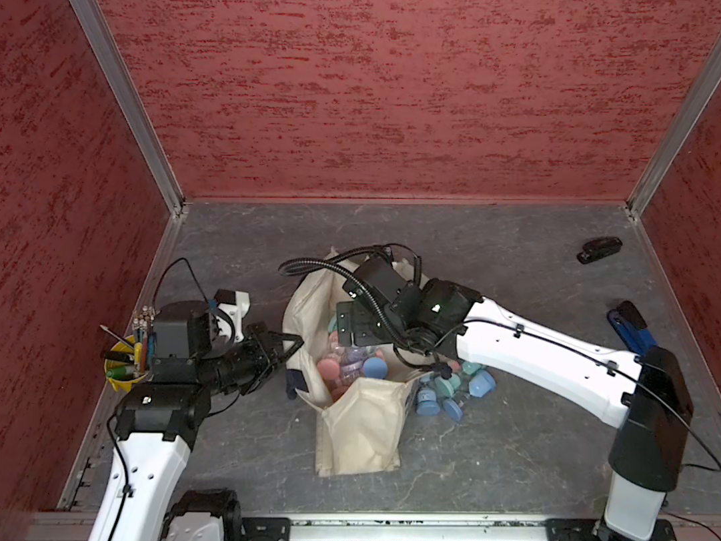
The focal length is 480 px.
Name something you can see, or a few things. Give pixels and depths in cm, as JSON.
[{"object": "blue hourglass", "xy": [482, 383], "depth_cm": 90.1}, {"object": "small black device", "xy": [594, 249], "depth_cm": 110.0}]
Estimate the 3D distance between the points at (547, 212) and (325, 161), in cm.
56.8
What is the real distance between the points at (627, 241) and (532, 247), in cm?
24.3
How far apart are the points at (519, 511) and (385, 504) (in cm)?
22.2
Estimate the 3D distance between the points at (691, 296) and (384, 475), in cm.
77.3
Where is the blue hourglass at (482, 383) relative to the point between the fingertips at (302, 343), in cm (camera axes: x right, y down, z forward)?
31.0, 10.5, 15.1
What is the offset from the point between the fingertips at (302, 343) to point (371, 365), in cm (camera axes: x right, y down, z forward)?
10.4, 5.8, 9.3
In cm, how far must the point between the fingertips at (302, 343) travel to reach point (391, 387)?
15.9
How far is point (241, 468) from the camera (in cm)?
82.9
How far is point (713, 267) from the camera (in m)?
0.989
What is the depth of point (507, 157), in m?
1.152
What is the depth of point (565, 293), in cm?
106.1
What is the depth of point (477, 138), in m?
1.110
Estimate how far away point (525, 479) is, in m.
0.822
